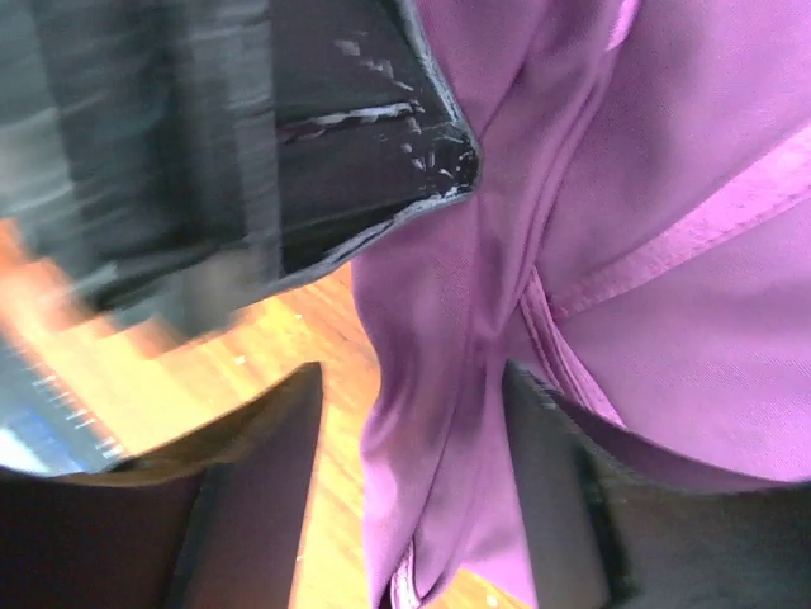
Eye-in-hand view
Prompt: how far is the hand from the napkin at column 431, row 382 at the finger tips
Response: 1.2 cm

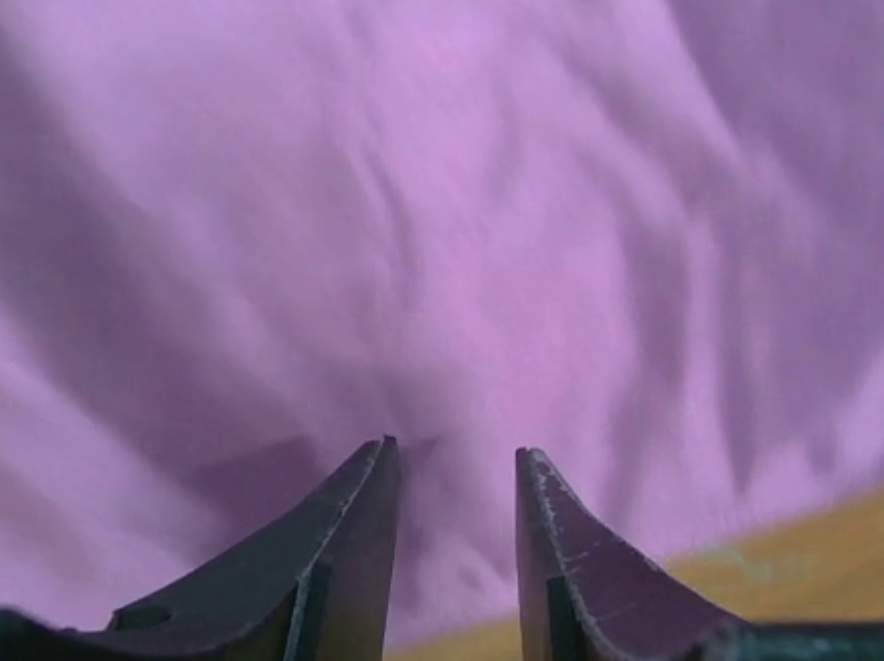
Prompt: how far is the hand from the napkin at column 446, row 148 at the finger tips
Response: 6.4 cm

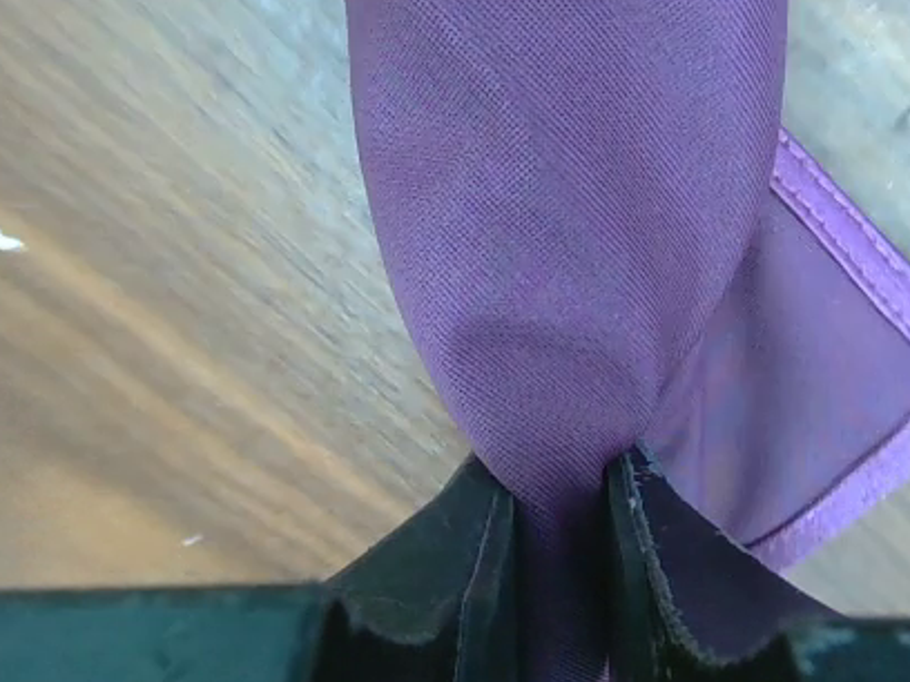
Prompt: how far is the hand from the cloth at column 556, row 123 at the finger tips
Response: 6.0 cm

